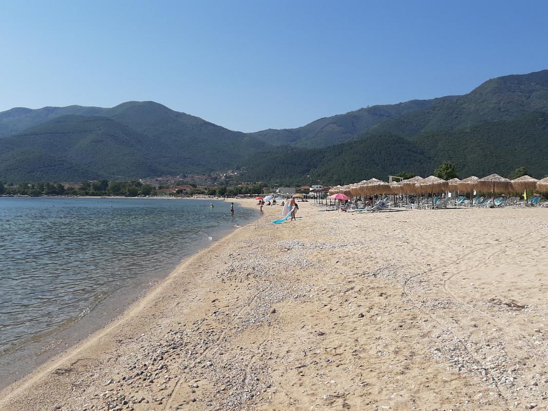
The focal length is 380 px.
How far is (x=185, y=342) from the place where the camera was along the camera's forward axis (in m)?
5.33

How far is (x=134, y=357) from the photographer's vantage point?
5.12 metres

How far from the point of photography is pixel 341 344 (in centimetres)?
455

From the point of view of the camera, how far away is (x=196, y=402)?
3701 millimetres

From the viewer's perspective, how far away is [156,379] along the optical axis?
431cm

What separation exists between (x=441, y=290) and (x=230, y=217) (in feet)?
105

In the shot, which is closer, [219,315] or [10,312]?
[219,315]

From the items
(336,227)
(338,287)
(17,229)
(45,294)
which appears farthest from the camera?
(17,229)

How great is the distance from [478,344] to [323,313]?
7.46 ft

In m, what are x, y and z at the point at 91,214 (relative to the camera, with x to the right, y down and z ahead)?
(-22.17, 1.11, 46.20)

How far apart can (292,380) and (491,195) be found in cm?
3989

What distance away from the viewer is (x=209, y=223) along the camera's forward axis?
30.3 meters

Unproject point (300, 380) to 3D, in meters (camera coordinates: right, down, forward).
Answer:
(0.26, 1.77, 3.85)

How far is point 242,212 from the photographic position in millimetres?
45887

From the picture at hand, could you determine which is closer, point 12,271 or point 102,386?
point 102,386

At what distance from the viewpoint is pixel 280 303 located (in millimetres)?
6621

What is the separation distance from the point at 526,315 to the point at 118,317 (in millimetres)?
6713

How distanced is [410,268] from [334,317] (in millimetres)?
3071

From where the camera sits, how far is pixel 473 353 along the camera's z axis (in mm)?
3847

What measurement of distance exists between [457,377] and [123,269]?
10.7 m

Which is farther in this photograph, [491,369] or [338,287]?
[338,287]

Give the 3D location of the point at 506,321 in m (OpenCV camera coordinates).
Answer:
(2.78, 1.40, 4.58)

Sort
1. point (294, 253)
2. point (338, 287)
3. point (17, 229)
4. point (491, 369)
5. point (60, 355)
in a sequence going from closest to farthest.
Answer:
point (491, 369)
point (60, 355)
point (338, 287)
point (294, 253)
point (17, 229)
